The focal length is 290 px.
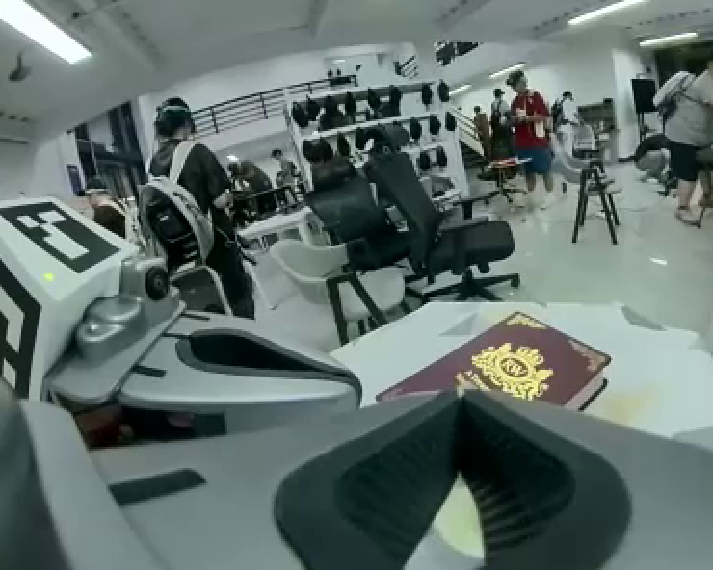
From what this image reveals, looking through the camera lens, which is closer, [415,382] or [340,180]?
[415,382]

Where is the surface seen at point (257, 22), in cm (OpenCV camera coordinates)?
(-134.4, -275.5, 257.2)

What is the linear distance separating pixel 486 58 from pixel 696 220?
174.18 inches

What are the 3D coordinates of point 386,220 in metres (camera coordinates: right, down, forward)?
(0.212, -0.488, 2.180)

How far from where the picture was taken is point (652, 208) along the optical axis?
177.8 centimetres

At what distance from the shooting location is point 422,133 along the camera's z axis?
10.666 feet

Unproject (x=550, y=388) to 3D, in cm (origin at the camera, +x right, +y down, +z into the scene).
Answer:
(17.5, 10.6, 22.8)

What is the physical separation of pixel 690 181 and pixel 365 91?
3.461 metres

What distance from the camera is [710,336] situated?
607 mm

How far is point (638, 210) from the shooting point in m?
1.847

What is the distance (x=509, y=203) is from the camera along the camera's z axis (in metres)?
3.356

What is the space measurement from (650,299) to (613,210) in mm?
1266

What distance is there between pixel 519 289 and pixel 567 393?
5.428ft

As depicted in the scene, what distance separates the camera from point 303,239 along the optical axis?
2.217 metres

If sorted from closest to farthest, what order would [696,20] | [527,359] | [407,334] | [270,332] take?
1. [270,332]
2. [527,359]
3. [407,334]
4. [696,20]

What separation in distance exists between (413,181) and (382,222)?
58.4cm

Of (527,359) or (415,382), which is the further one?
(415,382)

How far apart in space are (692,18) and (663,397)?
636.4 centimetres

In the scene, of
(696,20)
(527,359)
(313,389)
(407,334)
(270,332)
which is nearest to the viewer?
(313,389)

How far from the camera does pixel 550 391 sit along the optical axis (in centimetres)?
22.4

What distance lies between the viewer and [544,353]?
0.267 meters

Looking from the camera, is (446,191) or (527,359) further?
(446,191)

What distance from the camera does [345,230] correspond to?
6.680ft
